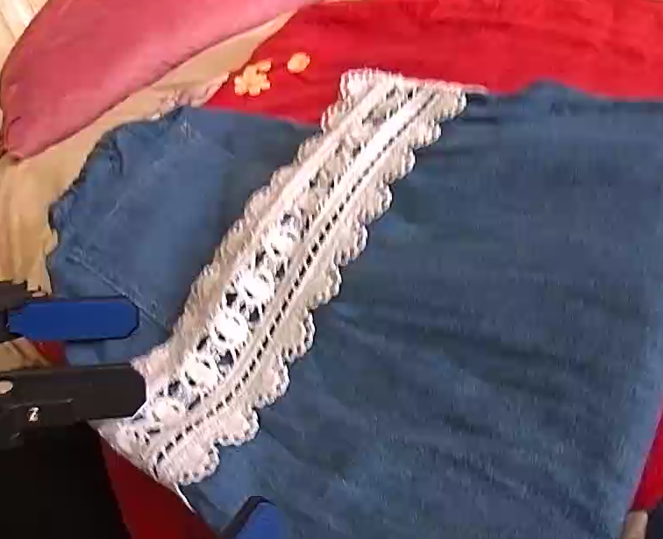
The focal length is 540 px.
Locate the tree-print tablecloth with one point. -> Not found
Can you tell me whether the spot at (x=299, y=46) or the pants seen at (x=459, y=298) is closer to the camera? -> pants seen at (x=459, y=298)
